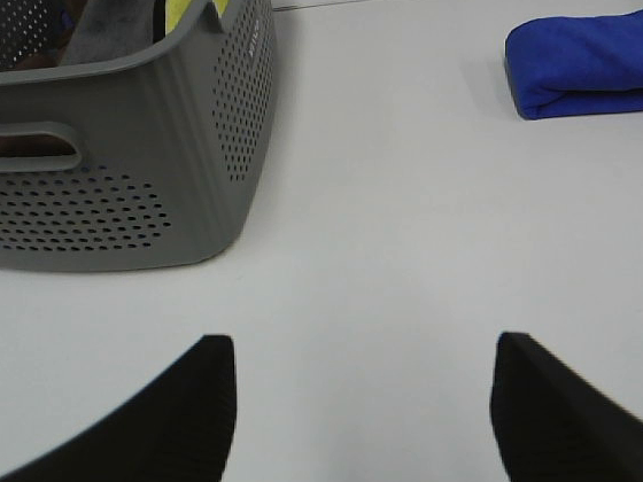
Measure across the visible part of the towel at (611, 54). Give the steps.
Physical span ≈ 9.3 cm
Edges: (606, 16), (620, 111)
Apparent span = √((620 − 606)² + (111 − 16)²) = 96 px
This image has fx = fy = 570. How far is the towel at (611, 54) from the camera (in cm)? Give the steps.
Distance = focal length × physical span ÷ apparent span = 570 × 9.3 ÷ 96 = 55.2 cm
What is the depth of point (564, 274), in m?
0.428
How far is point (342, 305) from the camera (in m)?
0.418
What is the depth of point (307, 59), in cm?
61.8
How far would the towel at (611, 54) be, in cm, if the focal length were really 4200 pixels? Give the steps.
Distance = focal length × physical span ÷ apparent span = 4200 × 9.3 ÷ 96 = 406.9 cm
